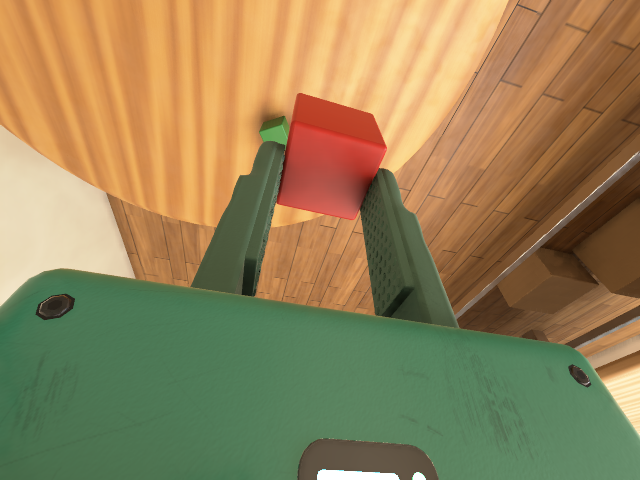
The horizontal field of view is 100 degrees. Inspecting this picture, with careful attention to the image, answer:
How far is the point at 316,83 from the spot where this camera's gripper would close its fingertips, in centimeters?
35.7

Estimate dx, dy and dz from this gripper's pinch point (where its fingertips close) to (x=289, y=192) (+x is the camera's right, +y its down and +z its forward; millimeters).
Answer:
(-17, 17, -12)

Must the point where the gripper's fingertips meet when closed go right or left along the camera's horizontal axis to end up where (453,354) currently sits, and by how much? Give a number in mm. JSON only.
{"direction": "right", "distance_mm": 22}

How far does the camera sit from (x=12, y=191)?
2.817 ft

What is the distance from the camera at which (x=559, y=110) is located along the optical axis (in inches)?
40.24

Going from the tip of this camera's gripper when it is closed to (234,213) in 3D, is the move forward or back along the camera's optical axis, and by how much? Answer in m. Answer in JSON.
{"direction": "back", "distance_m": 0.060}

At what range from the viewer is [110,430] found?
1.26 inches

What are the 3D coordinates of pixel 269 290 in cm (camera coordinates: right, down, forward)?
(-34.2, 34.2, 183.6)

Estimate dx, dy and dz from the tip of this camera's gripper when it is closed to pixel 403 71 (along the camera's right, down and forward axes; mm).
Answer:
(126, -220, 276)

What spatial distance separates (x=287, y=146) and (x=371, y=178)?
0.040 metres

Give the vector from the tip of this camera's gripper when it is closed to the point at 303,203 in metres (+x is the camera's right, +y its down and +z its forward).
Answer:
(-0.011, 0.021, -0.008)

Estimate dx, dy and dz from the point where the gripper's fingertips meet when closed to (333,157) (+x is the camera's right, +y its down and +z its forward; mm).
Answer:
(3, 4, -24)

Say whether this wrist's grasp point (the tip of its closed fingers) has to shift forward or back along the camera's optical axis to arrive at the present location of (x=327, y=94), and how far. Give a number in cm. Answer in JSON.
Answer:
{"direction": "forward", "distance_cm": 30.0}

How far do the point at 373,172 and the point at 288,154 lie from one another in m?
0.038

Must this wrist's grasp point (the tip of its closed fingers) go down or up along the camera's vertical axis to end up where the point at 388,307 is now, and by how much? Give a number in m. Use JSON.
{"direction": "down", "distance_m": 0.061}

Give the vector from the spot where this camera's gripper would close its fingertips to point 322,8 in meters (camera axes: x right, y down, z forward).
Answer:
(0.001, -0.275, 0.227)

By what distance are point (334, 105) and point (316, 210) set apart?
0.053 meters

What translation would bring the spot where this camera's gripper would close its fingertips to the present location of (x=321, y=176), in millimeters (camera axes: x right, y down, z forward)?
(-2, 11, -18)

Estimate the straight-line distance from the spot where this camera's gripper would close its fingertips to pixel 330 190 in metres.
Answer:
0.021

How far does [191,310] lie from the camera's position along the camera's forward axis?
4.4cm
